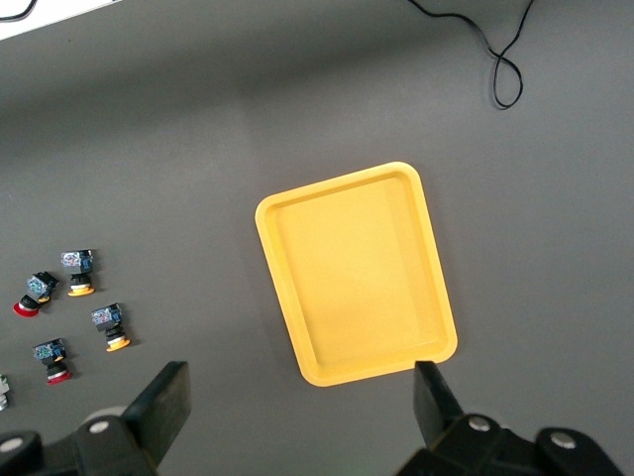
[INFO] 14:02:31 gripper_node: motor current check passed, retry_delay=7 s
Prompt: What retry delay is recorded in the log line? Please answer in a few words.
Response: 7 s

Prompt: camera to pixel <9, 278> longer than camera to pixel <533, 230>? (yes/no)
Response: Yes.

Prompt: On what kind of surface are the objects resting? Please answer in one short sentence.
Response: The objects are resting on a plain, flat grey surface.

Prompt: Work out how far the yellow tray seen at <352, 272> is from the camera's viewpoint. No need to be exact.
Response: Roughly 64 cm.

Prompt: How far from pixel <544, 95> is the yellow tray seen at <352, 272>? No need to be exact.
Response: Roughly 40 cm.

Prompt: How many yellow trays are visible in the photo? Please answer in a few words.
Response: One yellow tray.

Prompt: Is pixel <544, 95> or pixel <395, 428> the nearer one?
Response: Pixel <544, 95>.

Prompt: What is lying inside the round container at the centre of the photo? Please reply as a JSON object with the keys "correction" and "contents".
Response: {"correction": "The container is not round; it is rectangular with rounded corners.", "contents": "none"}

